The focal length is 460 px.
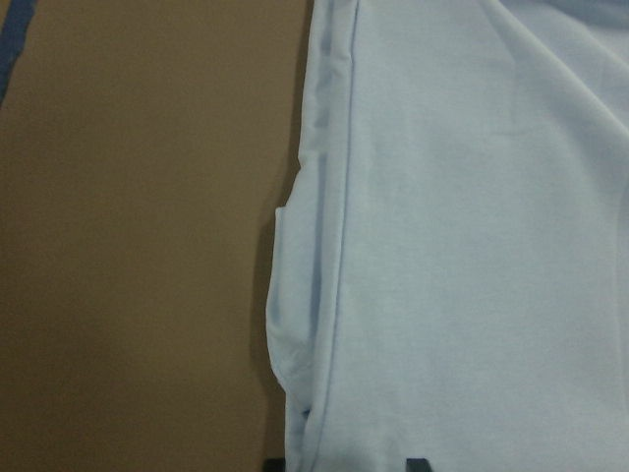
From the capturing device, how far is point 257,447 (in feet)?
0.528

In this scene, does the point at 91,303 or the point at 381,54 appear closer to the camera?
the point at 91,303

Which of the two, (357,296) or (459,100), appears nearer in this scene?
(357,296)

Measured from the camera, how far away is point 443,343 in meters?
0.182

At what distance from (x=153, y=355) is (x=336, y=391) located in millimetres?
66

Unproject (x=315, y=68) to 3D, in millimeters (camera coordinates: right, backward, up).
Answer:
(0, -203, 75)

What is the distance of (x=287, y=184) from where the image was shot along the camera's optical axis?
0.189 metres

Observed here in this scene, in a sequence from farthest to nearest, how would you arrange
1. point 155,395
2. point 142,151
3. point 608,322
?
point 608,322 > point 142,151 > point 155,395

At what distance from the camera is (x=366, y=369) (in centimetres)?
16.9

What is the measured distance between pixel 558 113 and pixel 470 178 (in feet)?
0.207

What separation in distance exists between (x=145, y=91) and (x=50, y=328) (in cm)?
9.8

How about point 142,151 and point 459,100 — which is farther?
point 459,100

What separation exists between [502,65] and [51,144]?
204mm

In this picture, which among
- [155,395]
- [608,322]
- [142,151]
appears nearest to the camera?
[155,395]

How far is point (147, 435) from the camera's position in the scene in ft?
0.509

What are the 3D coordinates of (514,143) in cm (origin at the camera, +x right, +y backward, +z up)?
(9.3, -21.3, 4.5)

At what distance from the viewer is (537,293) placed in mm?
197

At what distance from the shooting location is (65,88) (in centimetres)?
18.1

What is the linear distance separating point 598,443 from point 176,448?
166mm

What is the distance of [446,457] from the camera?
17.1 cm

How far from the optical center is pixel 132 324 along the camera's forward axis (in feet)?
0.536

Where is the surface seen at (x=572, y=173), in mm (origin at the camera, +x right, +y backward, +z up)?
(121, -215, 31)

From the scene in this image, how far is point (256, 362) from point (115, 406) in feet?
0.162
